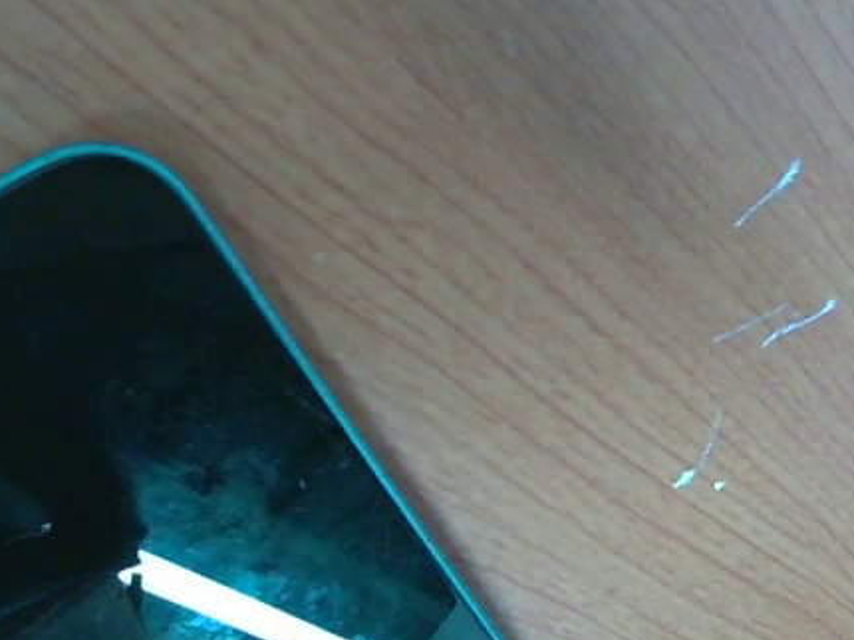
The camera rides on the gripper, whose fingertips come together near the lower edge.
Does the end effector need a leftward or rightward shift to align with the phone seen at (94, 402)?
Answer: Going by the photo, left.
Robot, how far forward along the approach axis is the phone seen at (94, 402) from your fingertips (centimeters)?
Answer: 1.3 centimeters in the pointing direction.
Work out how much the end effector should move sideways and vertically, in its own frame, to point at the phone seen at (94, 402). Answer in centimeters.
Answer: It's 5.3 centimeters left and 2.2 centimeters up.
